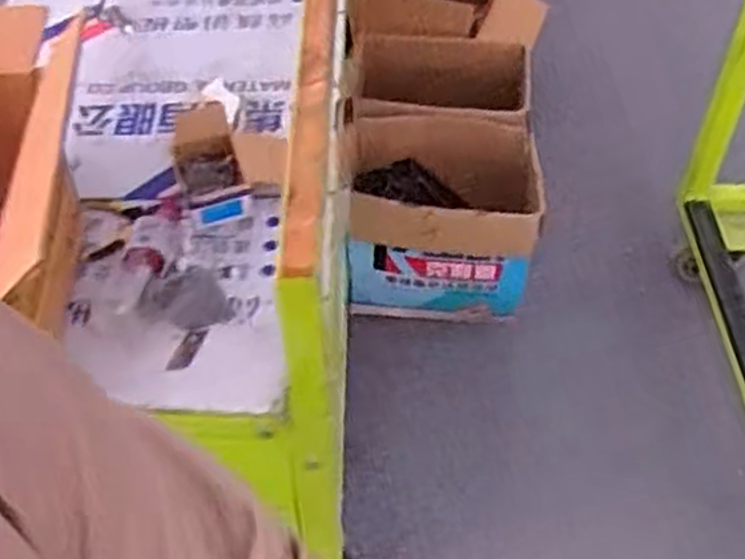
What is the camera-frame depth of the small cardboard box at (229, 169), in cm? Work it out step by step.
Opposite edges: (219, 102), (220, 221)
Actual size across the line of sight ≈ 16.4 cm
Size in pixels = sqrt((220 - 219)^2 + (221 - 102)^2) = 119 px
Focal length ≈ 890 px
Distance = focal length * actual size / size in pixels = 890 * 16.4 / 119 = 122.7 cm
